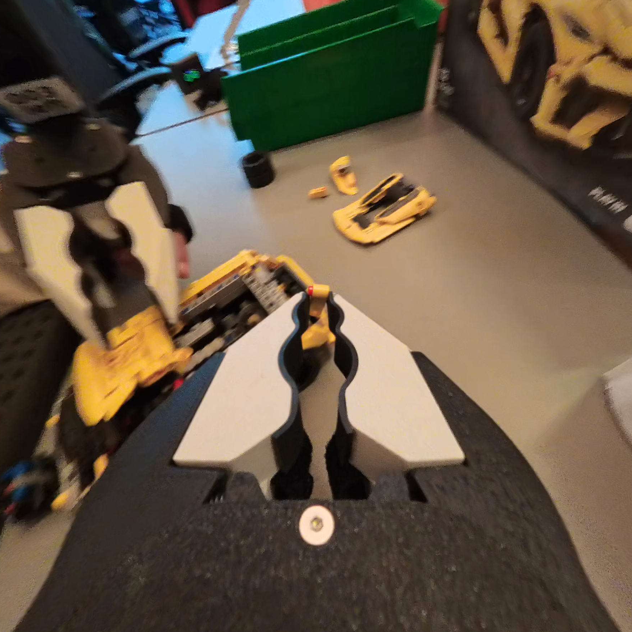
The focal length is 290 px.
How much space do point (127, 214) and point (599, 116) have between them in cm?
35.3

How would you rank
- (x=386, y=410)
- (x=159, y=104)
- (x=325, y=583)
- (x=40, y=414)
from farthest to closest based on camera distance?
(x=159, y=104) > (x=40, y=414) > (x=386, y=410) > (x=325, y=583)

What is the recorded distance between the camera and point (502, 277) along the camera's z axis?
0.790 ft

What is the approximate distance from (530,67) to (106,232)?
15.38 inches

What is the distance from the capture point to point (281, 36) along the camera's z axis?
0.509m

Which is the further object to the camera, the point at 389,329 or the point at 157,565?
the point at 389,329

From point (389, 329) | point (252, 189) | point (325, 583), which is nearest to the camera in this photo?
point (325, 583)

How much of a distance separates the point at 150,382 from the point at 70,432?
0.245 feet

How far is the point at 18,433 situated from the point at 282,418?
0.301 metres

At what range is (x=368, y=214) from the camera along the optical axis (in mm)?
326

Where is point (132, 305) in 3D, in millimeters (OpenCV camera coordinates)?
(-203, -10, 325)

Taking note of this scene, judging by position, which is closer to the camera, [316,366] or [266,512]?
[266,512]

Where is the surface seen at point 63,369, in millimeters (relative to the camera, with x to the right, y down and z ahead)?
(-246, 54, 286)

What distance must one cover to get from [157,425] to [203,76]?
91.6 centimetres

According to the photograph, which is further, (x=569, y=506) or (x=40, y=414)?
(x=40, y=414)

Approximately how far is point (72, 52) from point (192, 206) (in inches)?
44.03

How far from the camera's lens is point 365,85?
401mm

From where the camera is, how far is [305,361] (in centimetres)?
21.3

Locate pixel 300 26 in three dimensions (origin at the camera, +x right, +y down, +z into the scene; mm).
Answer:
(-25, -479, 499)

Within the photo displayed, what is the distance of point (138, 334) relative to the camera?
0.197 meters

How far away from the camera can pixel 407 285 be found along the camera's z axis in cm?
25.8

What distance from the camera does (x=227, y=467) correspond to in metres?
0.062

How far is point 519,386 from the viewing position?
189 mm
